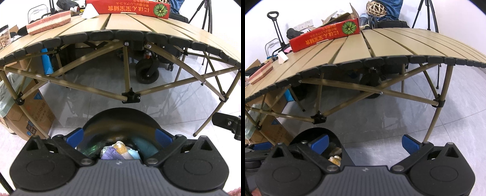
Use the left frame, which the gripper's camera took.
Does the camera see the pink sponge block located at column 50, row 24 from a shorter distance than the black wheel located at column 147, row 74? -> yes
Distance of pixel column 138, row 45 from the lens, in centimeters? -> 17.8 centimeters
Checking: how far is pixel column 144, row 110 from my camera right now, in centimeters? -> 63.7 centimeters
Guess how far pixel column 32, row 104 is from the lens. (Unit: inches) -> 15.3 inches
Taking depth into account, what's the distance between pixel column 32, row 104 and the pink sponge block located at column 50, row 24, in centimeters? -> 37.2 centimeters
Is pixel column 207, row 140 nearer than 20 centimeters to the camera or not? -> yes
